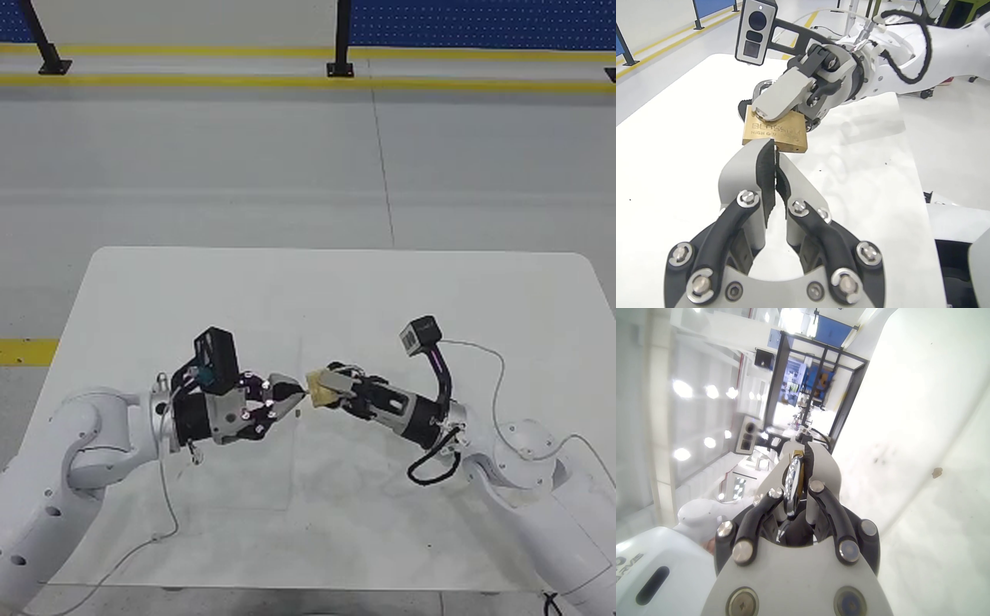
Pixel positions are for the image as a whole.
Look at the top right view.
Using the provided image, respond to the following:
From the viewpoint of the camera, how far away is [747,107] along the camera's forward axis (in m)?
0.133

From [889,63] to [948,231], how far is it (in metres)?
0.541

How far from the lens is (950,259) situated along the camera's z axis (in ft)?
1.804

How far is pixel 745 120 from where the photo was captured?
5.06 inches

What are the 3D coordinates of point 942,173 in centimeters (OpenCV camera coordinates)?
(87.3, 12.1, 126.2)

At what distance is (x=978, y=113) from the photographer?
5.896 ft

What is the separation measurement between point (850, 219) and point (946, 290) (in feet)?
1.634

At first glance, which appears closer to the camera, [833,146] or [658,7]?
[833,146]

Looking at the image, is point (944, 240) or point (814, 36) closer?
point (814, 36)

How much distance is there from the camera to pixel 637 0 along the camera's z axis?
6.070 ft

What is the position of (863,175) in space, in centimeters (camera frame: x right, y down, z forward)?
(10.0, 3.5, 32.8)

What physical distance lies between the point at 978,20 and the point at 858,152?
33.1 centimetres

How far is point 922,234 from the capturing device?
10.51 inches

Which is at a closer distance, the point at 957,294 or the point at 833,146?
the point at 833,146

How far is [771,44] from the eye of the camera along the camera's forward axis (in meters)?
0.226

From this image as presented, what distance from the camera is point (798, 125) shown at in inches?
5.49

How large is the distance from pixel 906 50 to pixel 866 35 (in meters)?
0.106
